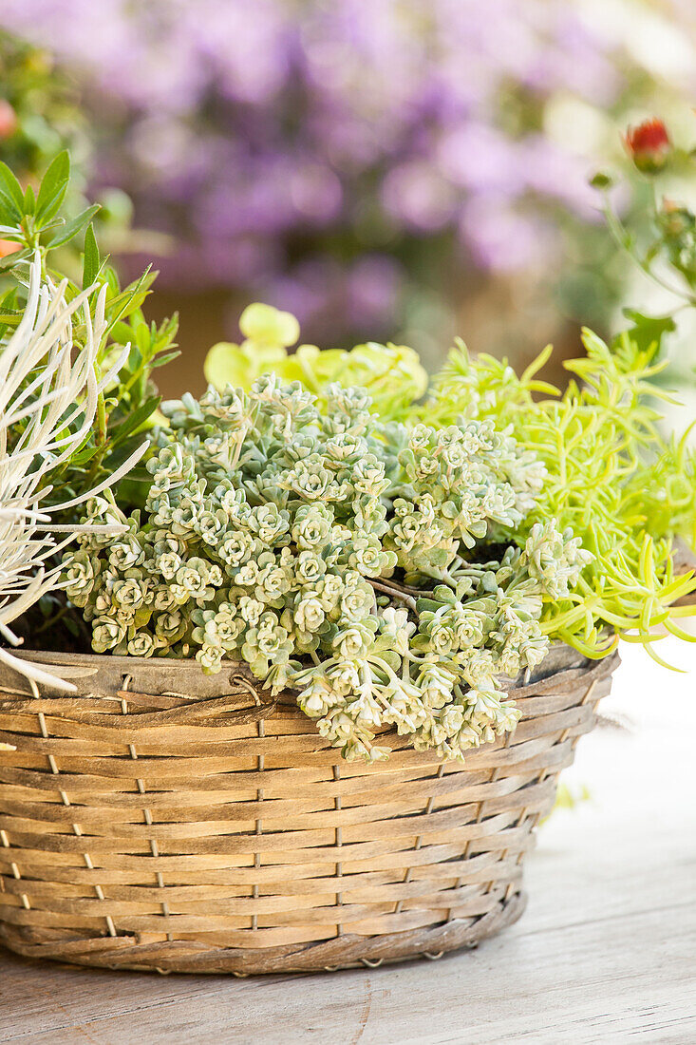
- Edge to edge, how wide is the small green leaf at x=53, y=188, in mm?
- About 10 mm
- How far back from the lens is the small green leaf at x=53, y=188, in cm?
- About 52.8 cm
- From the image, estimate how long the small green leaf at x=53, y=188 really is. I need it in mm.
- About 30 mm
